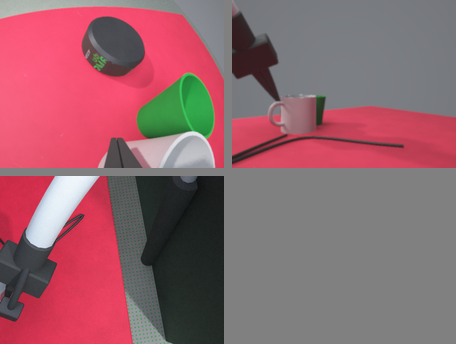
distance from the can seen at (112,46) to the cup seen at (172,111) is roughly 97 millimeters
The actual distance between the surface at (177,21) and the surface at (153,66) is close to 288 millimeters.
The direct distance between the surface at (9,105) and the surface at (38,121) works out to 35 millimeters.
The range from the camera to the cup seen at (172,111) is 116 millimeters.
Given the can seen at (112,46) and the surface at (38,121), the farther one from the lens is the can seen at (112,46).
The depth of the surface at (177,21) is 404 millimeters.
